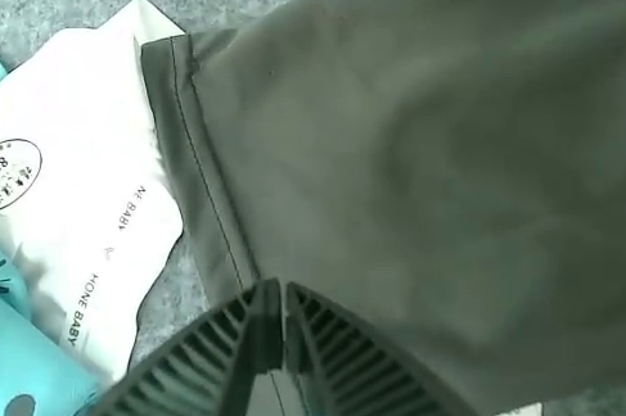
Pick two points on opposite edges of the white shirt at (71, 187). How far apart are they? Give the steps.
Actual size ≈ 11.9 cm
Opposite edges: (31, 289), (146, 2)
Size in pixels = √((146 − 31)² + (289 − 2)²) = 309 px
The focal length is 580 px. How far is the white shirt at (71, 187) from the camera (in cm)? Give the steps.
Distance from the camera = focal length × actual size ÷ size in pixels = 580 × 11.9 ÷ 309 = 22.3 cm
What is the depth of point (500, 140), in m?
0.200
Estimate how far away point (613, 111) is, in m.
0.197
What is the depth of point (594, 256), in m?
0.191
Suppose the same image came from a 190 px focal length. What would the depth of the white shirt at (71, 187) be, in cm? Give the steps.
Distance from the camera = focal length × actual size ÷ size in pixels = 190 × 11.9 ÷ 309 = 7.3 cm
